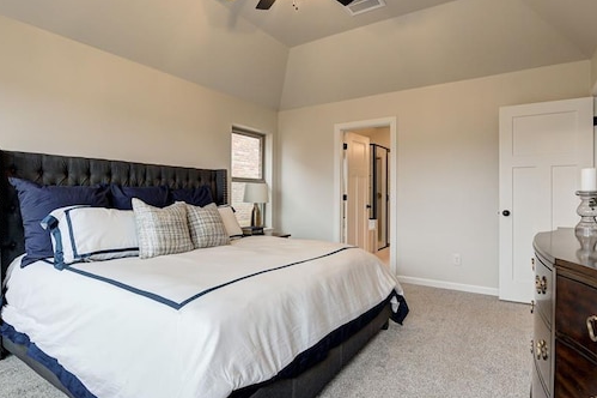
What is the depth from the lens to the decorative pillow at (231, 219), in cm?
335.7
